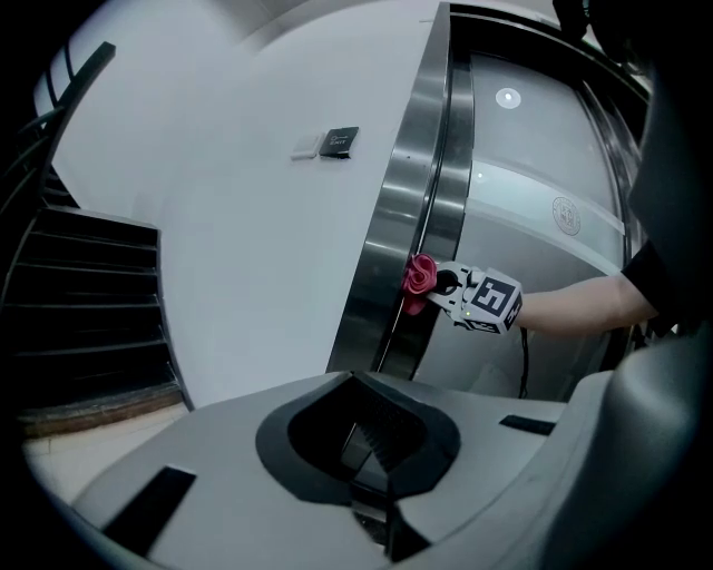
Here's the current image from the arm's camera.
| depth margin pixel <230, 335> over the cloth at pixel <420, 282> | 5.9 in. |
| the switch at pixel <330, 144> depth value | 13.5 in. |
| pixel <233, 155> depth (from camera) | 20.8 in. |
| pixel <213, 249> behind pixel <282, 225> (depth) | 4.9 in. |
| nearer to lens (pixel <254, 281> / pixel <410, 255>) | Pixel <410, 255>. |
